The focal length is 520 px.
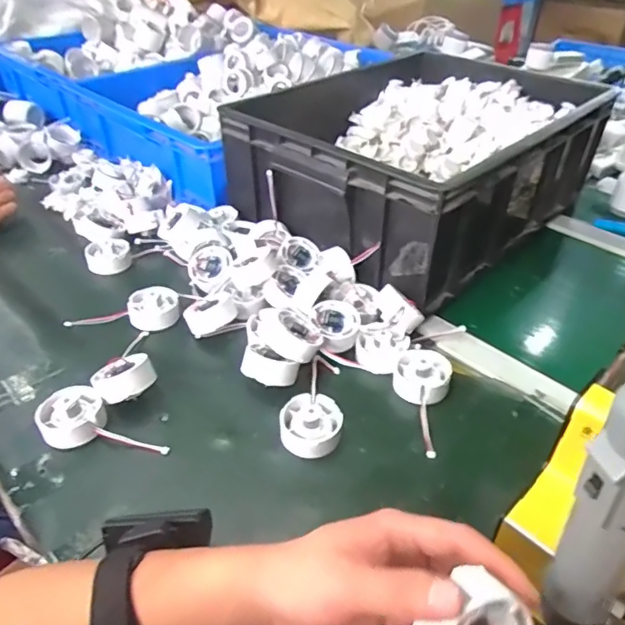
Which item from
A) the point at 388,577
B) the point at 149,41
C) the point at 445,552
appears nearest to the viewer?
the point at 388,577

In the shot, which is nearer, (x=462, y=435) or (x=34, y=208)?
(x=462, y=435)

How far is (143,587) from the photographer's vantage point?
0.299 metres

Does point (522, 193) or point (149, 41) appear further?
point (149, 41)

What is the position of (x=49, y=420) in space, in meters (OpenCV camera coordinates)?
(-0.236, 0.096, 0.469)

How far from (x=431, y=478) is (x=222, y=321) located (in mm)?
274

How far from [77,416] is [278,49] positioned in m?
0.803

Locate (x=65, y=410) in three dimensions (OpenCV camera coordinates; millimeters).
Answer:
(-223, 89, 472)

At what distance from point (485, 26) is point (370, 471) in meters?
1.942

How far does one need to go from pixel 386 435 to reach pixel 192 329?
0.241 metres

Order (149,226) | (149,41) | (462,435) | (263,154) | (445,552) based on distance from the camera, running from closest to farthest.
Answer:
(445,552)
(462,435)
(263,154)
(149,226)
(149,41)

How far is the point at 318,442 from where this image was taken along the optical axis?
0.454 m

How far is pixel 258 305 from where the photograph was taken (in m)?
0.600

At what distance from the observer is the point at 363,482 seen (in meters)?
0.441

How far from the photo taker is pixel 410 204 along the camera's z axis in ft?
1.726

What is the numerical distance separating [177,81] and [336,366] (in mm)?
751

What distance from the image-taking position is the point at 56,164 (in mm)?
949

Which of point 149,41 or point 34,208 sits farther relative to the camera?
point 149,41

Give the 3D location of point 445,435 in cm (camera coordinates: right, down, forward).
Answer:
(12.0, 11.0, 47.0)

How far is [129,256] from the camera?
2.271ft

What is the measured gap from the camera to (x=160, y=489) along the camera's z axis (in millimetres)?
441

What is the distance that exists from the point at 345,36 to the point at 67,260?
3.203 ft

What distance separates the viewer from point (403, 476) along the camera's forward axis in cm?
44.5
